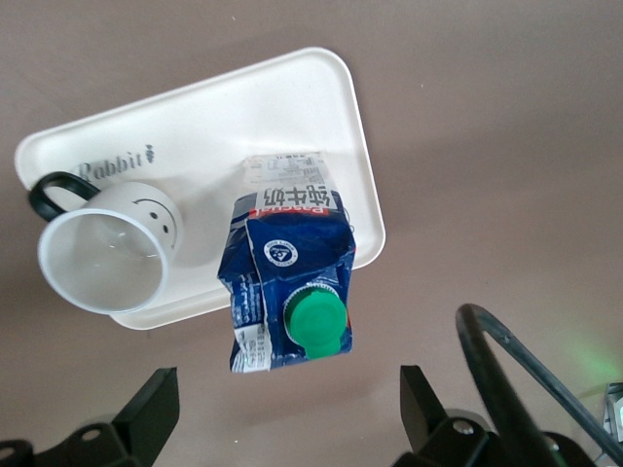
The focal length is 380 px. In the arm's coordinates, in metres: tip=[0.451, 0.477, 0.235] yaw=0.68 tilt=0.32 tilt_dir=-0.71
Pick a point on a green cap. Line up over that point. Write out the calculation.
Green cap: at (314, 324)
Going straight down, the gripper lands at: (288, 339)
Gap right in the image: about 0.013 m
Gap up in the image: about 0.008 m
Image right, in the arm's axes = (cos(yaw), sin(yaw)) = (cos(0.68), sin(0.68)) = (0.778, 0.629)
Image up, in the arm's axes = (-sin(yaw), cos(yaw)) = (-0.629, 0.778)
Move = gap right * image right + gap up * image up = 0.013 * (0.778, 0.629) + 0.008 * (-0.629, 0.778) = (0.005, 0.014) m
Target = tip + move = (0.451, 0.477) + (0.005, 0.014) = (0.456, 0.491) m
Length of the move = sqrt(0.005^2 + 0.014^2) = 0.015 m
Already lined up (within 0.02 m)? 0.015 < 0.02, so yes
